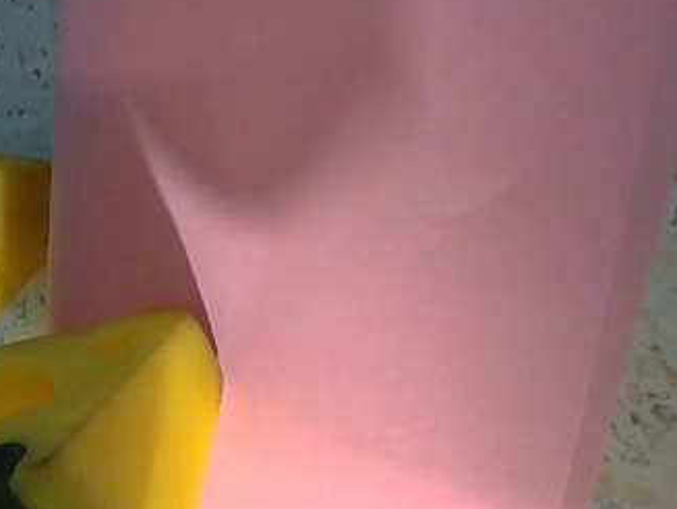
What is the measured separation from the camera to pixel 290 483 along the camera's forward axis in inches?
4.70

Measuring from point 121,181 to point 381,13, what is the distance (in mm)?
47

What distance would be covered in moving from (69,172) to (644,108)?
0.09 metres

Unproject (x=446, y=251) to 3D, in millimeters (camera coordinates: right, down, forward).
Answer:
(14, 0, 104)

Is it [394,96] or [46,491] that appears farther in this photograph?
[394,96]

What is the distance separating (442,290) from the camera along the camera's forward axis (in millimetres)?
105

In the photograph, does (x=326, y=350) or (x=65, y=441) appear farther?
(x=326, y=350)

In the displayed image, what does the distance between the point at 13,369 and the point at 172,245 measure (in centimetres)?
3.3

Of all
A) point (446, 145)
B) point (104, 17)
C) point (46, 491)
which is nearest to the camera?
point (46, 491)

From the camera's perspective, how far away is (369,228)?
0.11 m

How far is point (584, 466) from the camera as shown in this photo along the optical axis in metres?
0.10

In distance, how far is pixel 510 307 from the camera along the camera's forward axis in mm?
101

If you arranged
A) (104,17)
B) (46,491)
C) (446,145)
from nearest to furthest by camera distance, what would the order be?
(46,491), (446,145), (104,17)

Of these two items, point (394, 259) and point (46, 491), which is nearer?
point (46, 491)

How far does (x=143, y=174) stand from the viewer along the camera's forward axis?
12.1cm

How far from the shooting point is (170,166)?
0.12m

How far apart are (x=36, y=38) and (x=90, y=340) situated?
0.10 metres

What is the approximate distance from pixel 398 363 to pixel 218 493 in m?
0.04

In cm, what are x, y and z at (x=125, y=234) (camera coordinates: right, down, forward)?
(-3.3, -0.3, 12.4)

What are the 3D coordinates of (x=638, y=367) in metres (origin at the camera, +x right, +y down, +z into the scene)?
(0.035, 0.013, 0.095)

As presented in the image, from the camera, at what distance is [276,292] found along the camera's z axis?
11.5 cm

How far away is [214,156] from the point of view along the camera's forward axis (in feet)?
0.38
